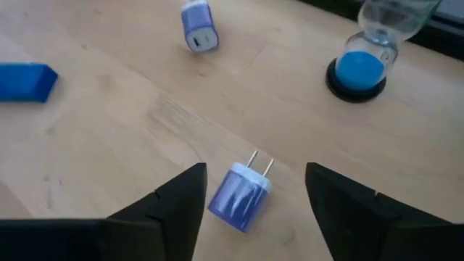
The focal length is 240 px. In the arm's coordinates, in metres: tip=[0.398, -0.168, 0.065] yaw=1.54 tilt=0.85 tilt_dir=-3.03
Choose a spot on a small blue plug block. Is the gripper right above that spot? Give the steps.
Small blue plug block: at (27, 79)
Going straight down, the gripper lands at: (260, 189)
Error right in the picture ≈ -0.209 m
Error up in the picture ≈ 0.107 m
Picture right, in the arm's axes = (cos(yaw), sin(yaw)) = (cos(1.54), sin(1.54)) = (0.031, 1.000)
Picture up, in the arm's axes = (-sin(yaw), cos(yaw)) = (-1.000, 0.031)
Move = error right * picture right + error up * picture up = -0.209 * (0.031, 1.000) + 0.107 * (-1.000, 0.031) = (-0.113, -0.206) m
Target = tip + move = (0.398, -0.168) + (-0.113, -0.206) = (0.285, -0.374) m
Distance to move = sqrt((-0.113)^2 + (-0.206)^2) = 0.235 m
Lined up (within 0.02 m)? 0.235 >= 0.02, so no
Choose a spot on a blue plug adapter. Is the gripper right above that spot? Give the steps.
Blue plug adapter: at (201, 39)
Going straight down, the gripper lands at: (260, 189)
Error right in the picture ≈ -0.046 m
Error up in the picture ≈ 0.138 m
Picture right, in the arm's axes = (cos(yaw), sin(yaw)) = (cos(1.54), sin(1.54)) = (0.031, 1.000)
Picture up, in the arm's axes = (-sin(yaw), cos(yaw)) = (-1.000, 0.031)
Move = error right * picture right + error up * picture up = -0.046 * (0.031, 1.000) + 0.138 * (-1.000, 0.031) = (-0.139, -0.042) m
Target = tip + move = (0.398, -0.168) + (-0.139, -0.042) = (0.259, -0.210) m
Distance to move = sqrt((-0.139)^2 + (-0.042)^2) = 0.145 m
Lined up (within 0.02 m)? 0.145 >= 0.02, so no
